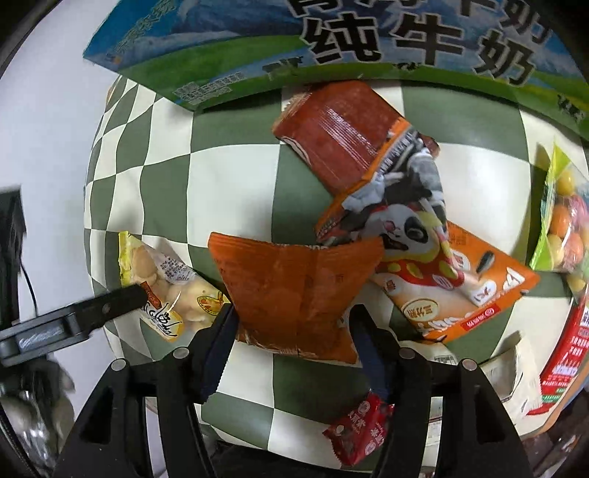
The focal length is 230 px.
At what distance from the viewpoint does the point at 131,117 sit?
16.0 centimetres

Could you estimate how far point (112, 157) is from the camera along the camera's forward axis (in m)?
0.175

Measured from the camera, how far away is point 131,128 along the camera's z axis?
15.7 cm

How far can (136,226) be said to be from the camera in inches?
6.38

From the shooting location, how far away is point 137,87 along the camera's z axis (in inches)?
6.42
